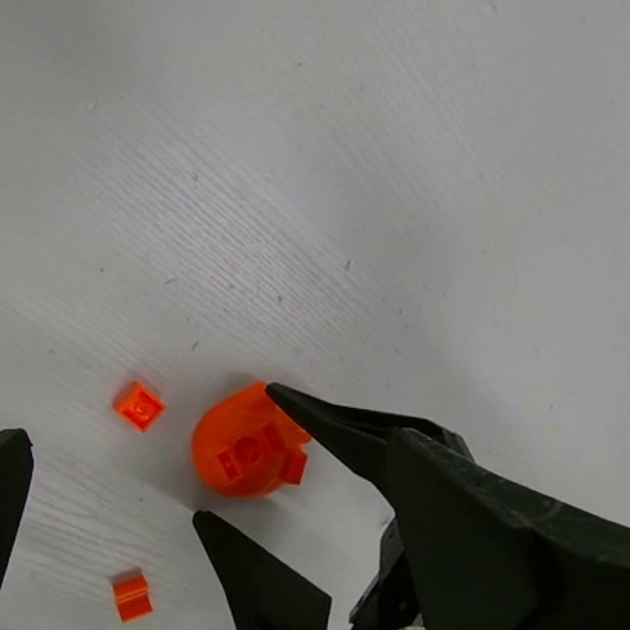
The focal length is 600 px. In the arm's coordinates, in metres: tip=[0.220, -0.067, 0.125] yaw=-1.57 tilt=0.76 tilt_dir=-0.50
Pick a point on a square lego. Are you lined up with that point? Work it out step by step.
Square lego: at (138, 405)
Going straight down, the gripper lands at: (97, 354)
Gap right in the image ≈ 0.015 m
Gap up in the image ≈ -0.022 m
Image right, in the arm's axes = (cos(yaw), sin(yaw)) = (cos(-1.57), sin(-1.57)) = (0.001, -1.000)
Image up, in the arm's axes = (-sin(yaw), cos(yaw)) = (1.000, 0.001)
Move = gap right · image right + gap up · image up = 0.015 · (0.001, -1.000) + (-0.022) · (1.000, 0.001) = (-0.022, -0.015) m
Target = tip + move = (0.220, -0.067) + (-0.022, -0.015) = (0.198, -0.082) m
Length of the move = √((-0.022)² + (-0.015)²) = 0.027 m
Lined up (within 0.02 m)? 0.027 ≥ 0.02, so no
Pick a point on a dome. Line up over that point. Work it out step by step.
Dome: at (244, 449)
Going straight down, the gripper lands at: (97, 354)
Gap right in the image ≈ 0.061 m
Gap up in the image ≈ -0.047 m
Image right, in the arm's axes = (cos(yaw), sin(yaw)) = (cos(-1.57), sin(-1.57)) = (0.001, -1.000)
Image up, in the arm's axes = (-sin(yaw), cos(yaw)) = (1.000, 0.001)
Move = gap right · image right + gap up · image up = 0.061 · (0.001, -1.000) + (-0.047) · (1.000, 0.001) = (-0.047, -0.061) m
Target = tip + move = (0.220, -0.067) + (-0.047, -0.061) = (0.173, -0.128) m
Length of the move = √((-0.047)² + (-0.061)²) = 0.077 m
Lined up to begin with (within 0.02 m)? 0.077 ≥ 0.02, so no
